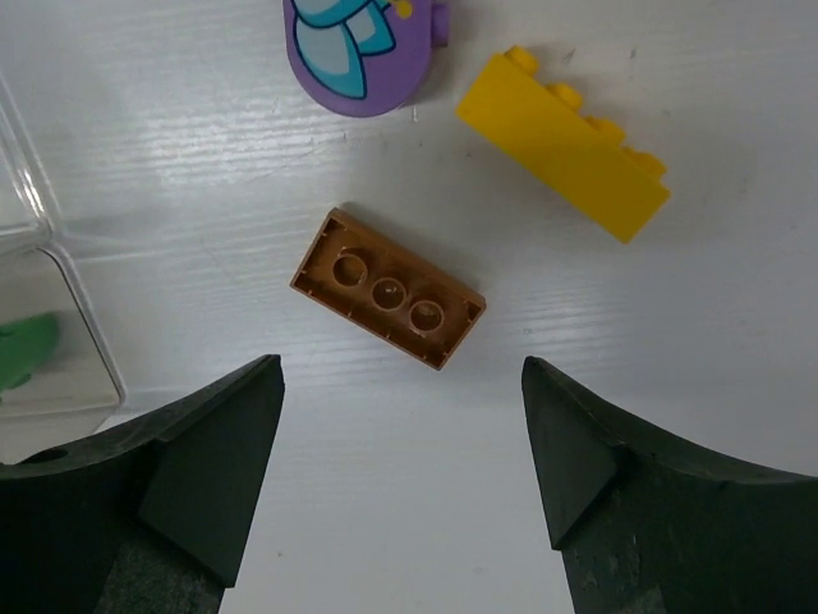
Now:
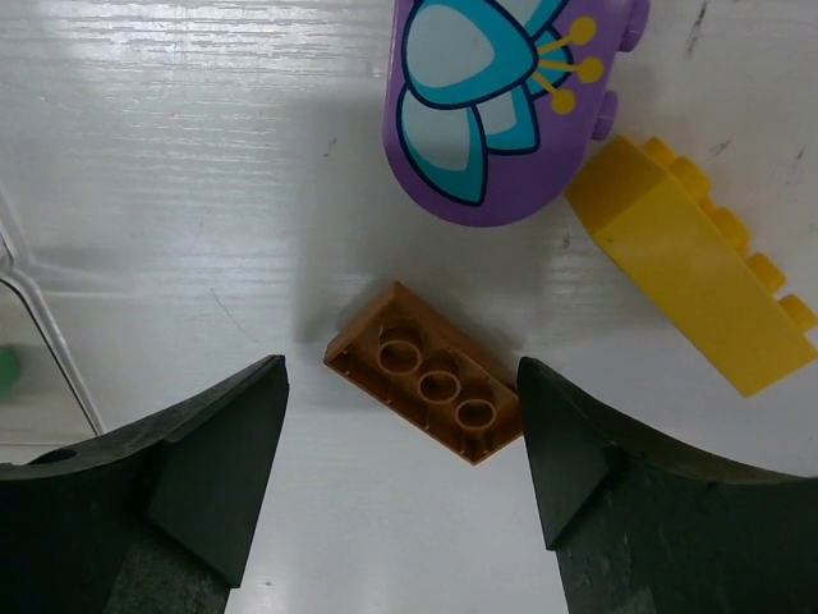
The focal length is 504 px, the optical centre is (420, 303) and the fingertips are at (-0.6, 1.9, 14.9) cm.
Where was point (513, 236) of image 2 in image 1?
[426, 156]
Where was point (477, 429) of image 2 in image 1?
[431, 332]
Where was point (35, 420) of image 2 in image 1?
[70, 386]
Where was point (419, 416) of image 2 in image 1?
[381, 327]
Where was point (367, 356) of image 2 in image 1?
[324, 275]
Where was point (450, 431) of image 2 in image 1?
[411, 340]
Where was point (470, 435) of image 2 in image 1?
[431, 342]
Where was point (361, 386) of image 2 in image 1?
[323, 303]
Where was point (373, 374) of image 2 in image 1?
[334, 293]
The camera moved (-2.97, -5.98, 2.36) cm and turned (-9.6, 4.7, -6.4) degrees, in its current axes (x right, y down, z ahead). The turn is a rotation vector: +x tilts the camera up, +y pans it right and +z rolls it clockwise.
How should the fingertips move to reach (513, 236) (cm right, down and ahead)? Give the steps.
Match in image 1: (426, 156)
Lens distortion: small
Without the rotation = (426, 156) rotated by (9.6, -4.7, 6.4) degrees = (406, 58)
Shift in y = 58 - 236 = -178 px
Pixels from centre = 58 - 303 = -245 px
Depth = (focal length × move down - pixels from centre × move ahead) / shift = (504 × (-5.98) - (-245) × 2.36) / (-178) = (-3013.92 - (-578.2)) / (-178) = -2435.72 / (-178) = 13.7 cm
Right of the camera = (x - centre x) × depth / focal length = (513 - 420) × 13.7 / 504 = 2.5 cm
Down from the camera = (y - centre y) × depth / focal length = (236 - 303) × 13.7 / 504 = -1.8 cm
From the fingertips = (right, down, depth) - fingertips = (2.5, -1.8, 13.7) - (-0.6, 1.9, 14.9) = (3.1, -3.7, -1.2) cm
Would the fingertips close on that exact spot? no
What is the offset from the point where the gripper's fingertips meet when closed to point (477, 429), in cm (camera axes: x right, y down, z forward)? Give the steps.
Match in image 1: (431, 332)
Lens distortion: small
Without the rotation = (431, 332) rotated by (9.6, -4.7, 6.4) degrees = (391, 246)
Shift in y = 246 - 429 = -183 px
Pixels from centre = 246 - 303 = -57 px
Depth = (focal length × move down - pixels from centre × move ahead) / shift = (504 × (-5.98) - (-57) × 2.36) / (-183) = (-3013.92 - (-134.52)) / (-183) = -2879.4 / (-183) = 15.7 cm
Right of the camera = (x - centre x) × depth / focal length = (477 - 420) × 15.7 / 504 = 1.8 cm
Down from the camera = (y - centre y) × depth / focal length = (429 - 303) × 15.7 / 504 = 3.9 cm
From the fingertips = (right, down, depth) - fingertips = (1.8, 3.9, 15.7) - (-0.6, 1.9, 14.9) = (2.4, 2.0, 0.8) cm
Would the fingertips close on that exact spot? no
